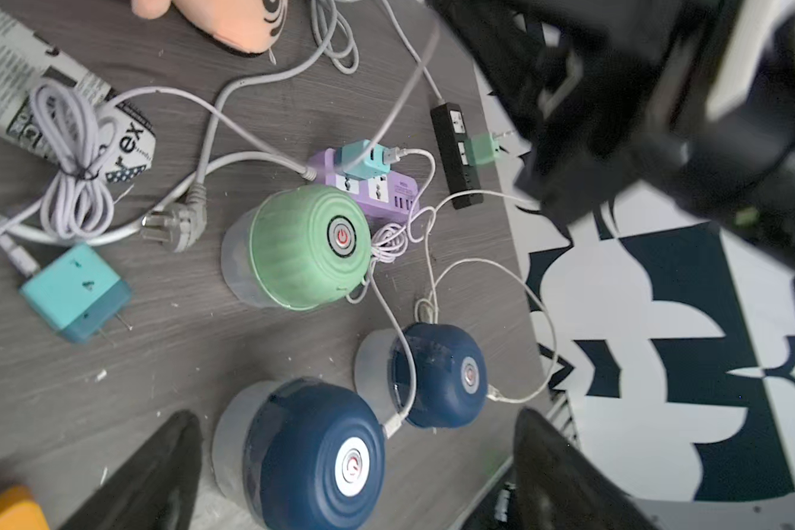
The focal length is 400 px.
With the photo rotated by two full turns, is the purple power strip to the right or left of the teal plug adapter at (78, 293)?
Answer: Right.
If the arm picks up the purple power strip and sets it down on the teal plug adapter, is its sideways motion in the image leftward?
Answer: Yes.
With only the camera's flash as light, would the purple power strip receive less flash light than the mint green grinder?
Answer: Yes.
